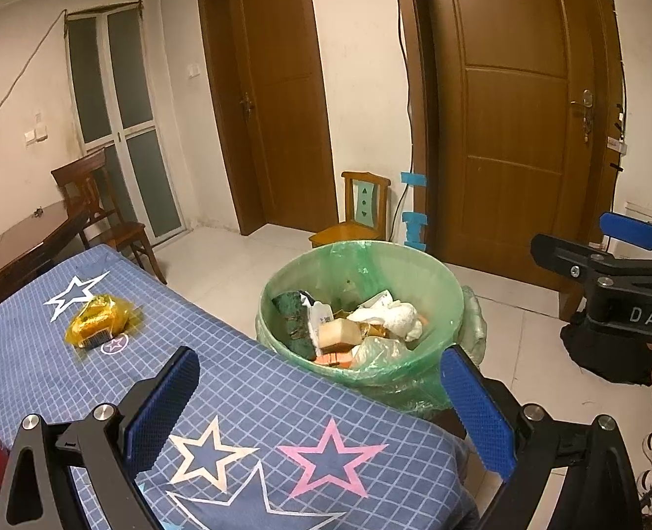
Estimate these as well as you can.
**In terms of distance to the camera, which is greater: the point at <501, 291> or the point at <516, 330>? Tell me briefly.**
The point at <501, 291>.

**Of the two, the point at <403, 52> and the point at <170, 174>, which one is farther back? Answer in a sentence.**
The more distant is the point at <170, 174>.

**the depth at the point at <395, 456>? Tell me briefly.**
Depth: 0.17 meters.

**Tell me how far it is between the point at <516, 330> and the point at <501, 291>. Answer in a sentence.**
They're about 0.27 meters apart.

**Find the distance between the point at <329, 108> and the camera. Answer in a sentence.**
The camera is 1.29 meters from the point at <329, 108>.

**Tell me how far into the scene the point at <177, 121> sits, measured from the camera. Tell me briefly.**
Estimated at 2.03 meters.

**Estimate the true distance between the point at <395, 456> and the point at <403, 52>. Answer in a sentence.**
It's about 1.28 meters.

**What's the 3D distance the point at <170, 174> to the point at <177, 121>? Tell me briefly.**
Estimated: 0.45 meters.

